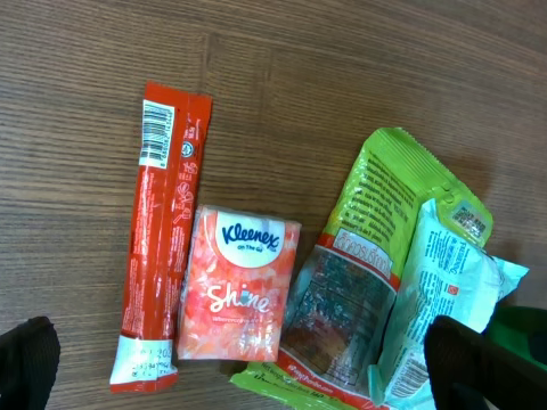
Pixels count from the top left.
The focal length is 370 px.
### Is the red stick pack at (176, 120) positioned on the right or on the left of the green snack bag at (345, 288), as seen in the image?
left

### To get the green snack bag at (345, 288) to the red stick pack at (176, 120), which way does it have to go in the frame: down or up?
up

### Advancing 9.2 in: do the gripper fingertips pass the red stick pack at (176, 120)? Reply YES or NO.
YES

### Does a 3 in forward stroke of the gripper leave the fingertips short of the green snack bag at (345, 288)? Reply YES or NO.
YES

